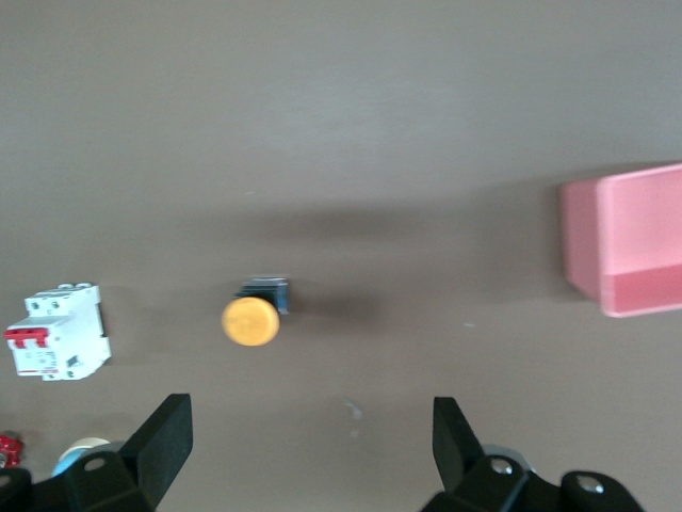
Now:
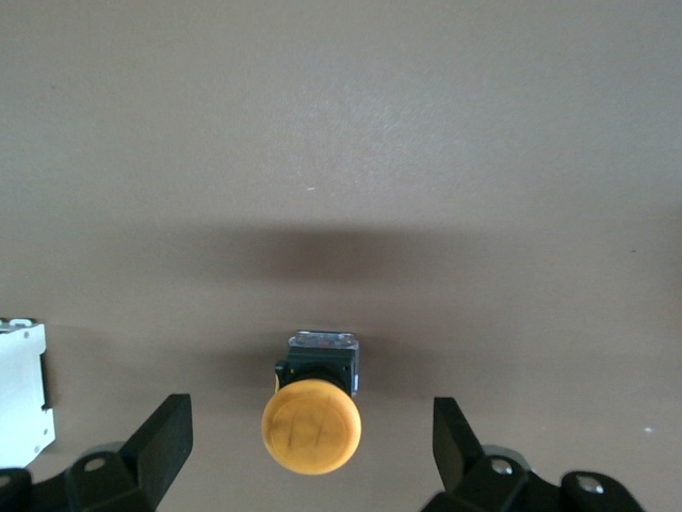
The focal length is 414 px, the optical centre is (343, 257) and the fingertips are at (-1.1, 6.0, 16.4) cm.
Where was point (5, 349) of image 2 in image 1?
[75, 301]
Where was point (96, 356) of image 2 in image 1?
[132, 303]
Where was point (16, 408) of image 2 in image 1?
[85, 336]
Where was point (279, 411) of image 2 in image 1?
[231, 313]
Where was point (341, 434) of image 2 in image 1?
[264, 323]
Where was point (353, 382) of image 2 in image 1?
[279, 303]
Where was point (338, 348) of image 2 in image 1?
[272, 285]
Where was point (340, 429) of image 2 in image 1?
[263, 320]
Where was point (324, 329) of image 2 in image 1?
[269, 276]
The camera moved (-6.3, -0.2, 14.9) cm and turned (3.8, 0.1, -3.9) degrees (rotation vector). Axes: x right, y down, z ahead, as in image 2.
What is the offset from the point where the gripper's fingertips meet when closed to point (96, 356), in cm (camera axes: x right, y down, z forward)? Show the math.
Match in image 1: (132, 303)
Lens distortion: small
Corrected for the turn = (132, 303) rotated by (-3.8, -0.1, 3.9) degrees = (126, 316)
Shift in y = 316 − 356 = -40 px
Pixels from centre = 316 − 257 = 59 px
Depth = (focal length × move down − pixels from centre × move ahead) ÷ shift = (414 × (-0.2) − 59 × 14.9) ÷ (-40) = (-82.8 − 879.1) ÷ (-40) = -961.9 ÷ (-40) = 24.0 cm
Right of the camera ≈ -14.5 cm
Down from the camera ≈ 5.8 cm
From the fingertips = (right, down, depth) − fingertips = (-14.5, 5.8, 24.0) − (-1.1, 6.0, 16.4) = (-13.4, -0.2, 7.6) cm
Would closing now pinch that exact spot? no
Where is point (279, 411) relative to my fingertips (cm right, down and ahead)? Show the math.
Match in image 1: (231, 313)
Lens distortion: small
Corrected for the turn = (231, 313) rotated by (-3.8, -0.1, 3.9) degrees = (224, 333)
Shift in y = 333 − 411 = -78 px
Pixels from centre = 333 − 257 = 76 px
Depth = (focal length × move down − pixels from centre × move ahead) ÷ shift = (414 × (-0.2) − 76 × 14.9) ÷ (-78) = (-82.8 − 1132.4) ÷ (-78) = -1215.2 ÷ (-78) = 15.6 cm
Right of the camera = (x − centre x) × depth ÷ focal length = (279 − 343) × 15.6 ÷ 414 = -2.4 cm
Down from the camera = (y − centre y) × depth ÷ focal length = (411 − 257) × 15.6 ÷ 414 = 5.8 cm
From the fingertips = (right, down, depth) − fingertips = (-2.4, 5.8, 15.6) − (-1.1, 6.0, 16.4) = (-1.3, -0.2, -0.8) cm
Would closing now pinch that exact spot? yes
